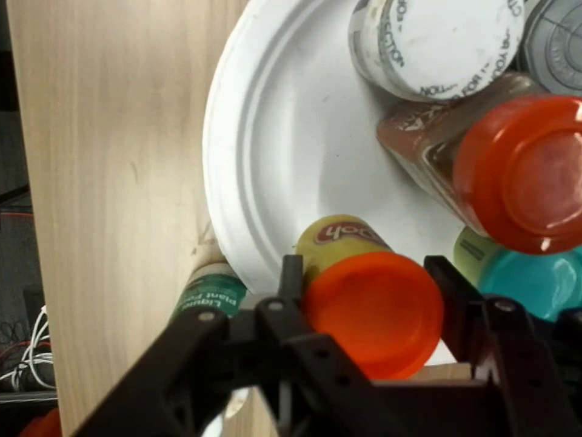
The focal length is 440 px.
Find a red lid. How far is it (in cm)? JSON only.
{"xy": [544, 162], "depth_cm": 11.5}
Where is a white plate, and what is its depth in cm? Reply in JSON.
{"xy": [299, 165], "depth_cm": 22.4}
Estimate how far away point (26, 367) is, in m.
1.515
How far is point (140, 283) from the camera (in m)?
0.246
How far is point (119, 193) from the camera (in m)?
0.230
